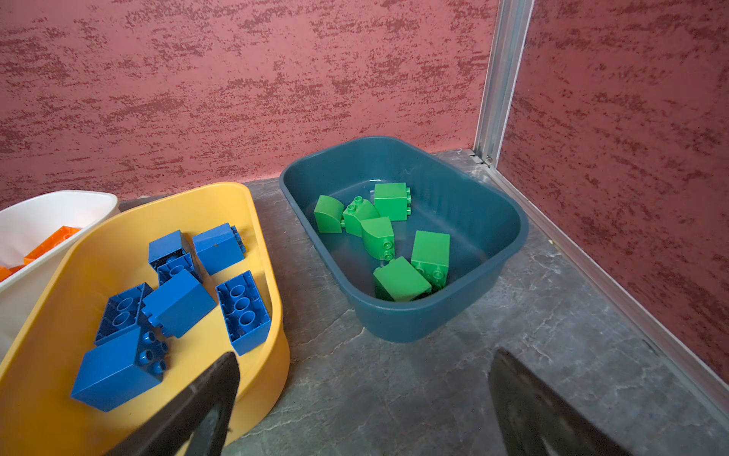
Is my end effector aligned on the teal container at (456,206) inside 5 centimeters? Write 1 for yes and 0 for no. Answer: 0
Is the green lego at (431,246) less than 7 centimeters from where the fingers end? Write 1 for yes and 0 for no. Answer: 0
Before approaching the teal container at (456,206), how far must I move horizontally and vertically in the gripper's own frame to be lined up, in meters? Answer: right: 0.108 and down: 0.024
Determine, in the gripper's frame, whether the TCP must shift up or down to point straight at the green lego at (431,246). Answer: down
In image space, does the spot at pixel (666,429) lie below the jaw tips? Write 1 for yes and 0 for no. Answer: 1
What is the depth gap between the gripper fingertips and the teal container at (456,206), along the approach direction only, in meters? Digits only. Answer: 0.192
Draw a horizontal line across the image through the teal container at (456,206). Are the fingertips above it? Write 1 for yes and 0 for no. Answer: 0
